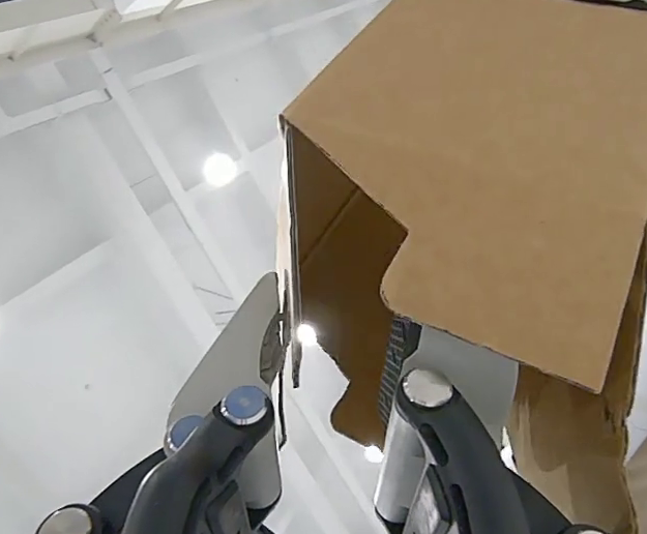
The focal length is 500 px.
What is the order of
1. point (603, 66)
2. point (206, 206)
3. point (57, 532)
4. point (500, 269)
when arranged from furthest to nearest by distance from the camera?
point (206, 206)
point (603, 66)
point (500, 269)
point (57, 532)

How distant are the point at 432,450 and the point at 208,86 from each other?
160.10 inches

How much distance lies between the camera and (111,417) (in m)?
2.965

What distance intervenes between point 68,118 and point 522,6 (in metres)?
3.392

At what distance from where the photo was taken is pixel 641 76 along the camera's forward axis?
4.75 inches

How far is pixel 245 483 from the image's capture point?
0.292 ft

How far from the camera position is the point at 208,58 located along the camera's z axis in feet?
12.454

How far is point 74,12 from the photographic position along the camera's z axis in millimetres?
2748

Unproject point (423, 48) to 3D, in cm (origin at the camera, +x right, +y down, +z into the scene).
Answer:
(2.6, -6.0, 13.5)

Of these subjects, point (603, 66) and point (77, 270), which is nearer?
point (603, 66)

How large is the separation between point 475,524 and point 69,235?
10.743ft

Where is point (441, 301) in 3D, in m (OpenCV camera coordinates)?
(0.022, 0.007, 0.098)

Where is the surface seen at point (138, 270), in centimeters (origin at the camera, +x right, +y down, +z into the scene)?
(-119.8, 3.2, 317.6)

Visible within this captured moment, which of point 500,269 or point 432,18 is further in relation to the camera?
point 432,18

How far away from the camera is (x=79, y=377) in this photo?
9.434ft

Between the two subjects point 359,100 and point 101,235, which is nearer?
point 359,100

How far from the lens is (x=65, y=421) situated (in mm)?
2798

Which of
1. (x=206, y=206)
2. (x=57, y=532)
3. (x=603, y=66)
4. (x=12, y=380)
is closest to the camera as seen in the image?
(x=57, y=532)

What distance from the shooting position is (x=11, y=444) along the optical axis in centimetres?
261.7

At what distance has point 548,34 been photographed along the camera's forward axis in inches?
5.28

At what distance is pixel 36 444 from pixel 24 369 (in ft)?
1.334

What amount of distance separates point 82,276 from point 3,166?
727mm

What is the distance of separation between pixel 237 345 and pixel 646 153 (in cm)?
10.2
